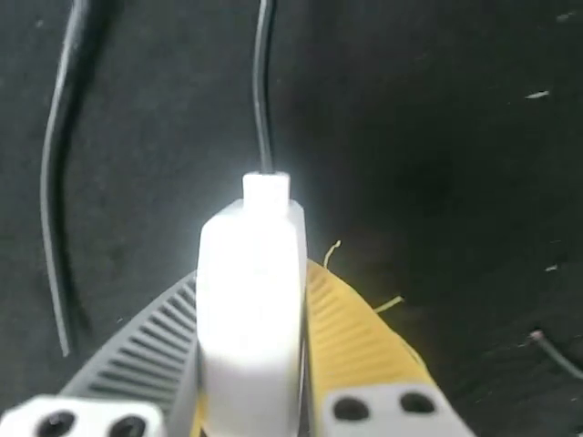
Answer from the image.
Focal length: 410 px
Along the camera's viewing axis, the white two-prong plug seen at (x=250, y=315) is 9 cm out.
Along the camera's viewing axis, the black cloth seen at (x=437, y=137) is 12 cm out.
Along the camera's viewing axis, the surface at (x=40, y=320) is 15 cm out.
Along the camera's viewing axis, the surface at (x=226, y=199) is 13 cm out.
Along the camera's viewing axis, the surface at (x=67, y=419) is 7 cm out.
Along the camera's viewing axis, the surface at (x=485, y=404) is 18 cm out.
